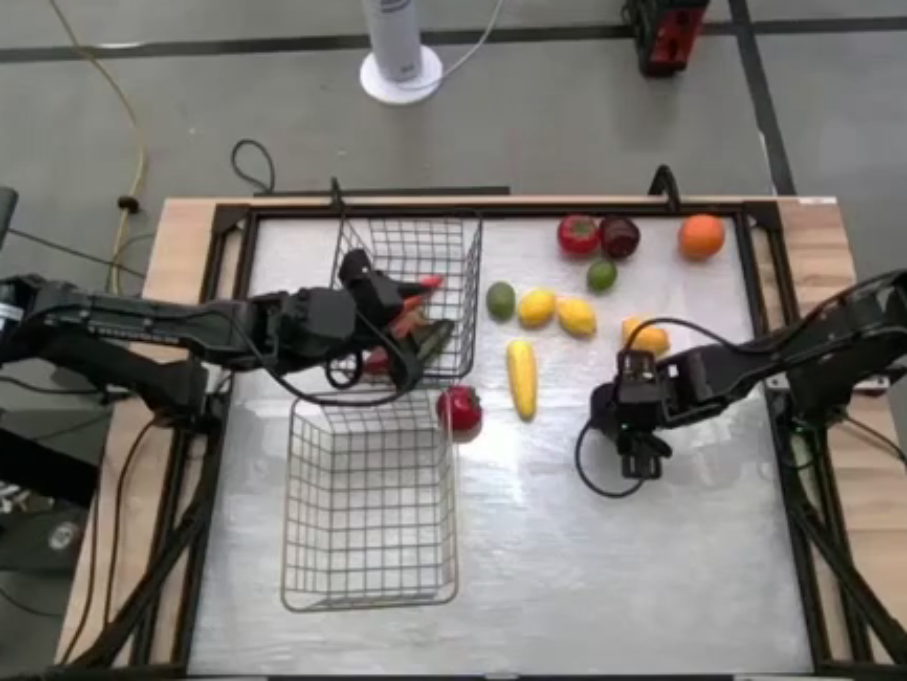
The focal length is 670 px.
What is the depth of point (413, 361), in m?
0.79
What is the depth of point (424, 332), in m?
0.83
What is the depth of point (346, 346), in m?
0.78
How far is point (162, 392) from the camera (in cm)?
87.8
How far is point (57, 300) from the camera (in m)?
0.67
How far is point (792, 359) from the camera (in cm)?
71.5
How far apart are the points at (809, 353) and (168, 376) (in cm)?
79.1
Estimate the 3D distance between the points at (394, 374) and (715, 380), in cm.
37.3
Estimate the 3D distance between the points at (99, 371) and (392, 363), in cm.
35.5
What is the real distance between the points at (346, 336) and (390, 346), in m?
0.06
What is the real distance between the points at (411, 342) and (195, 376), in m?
0.34
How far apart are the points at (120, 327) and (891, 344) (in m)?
0.80
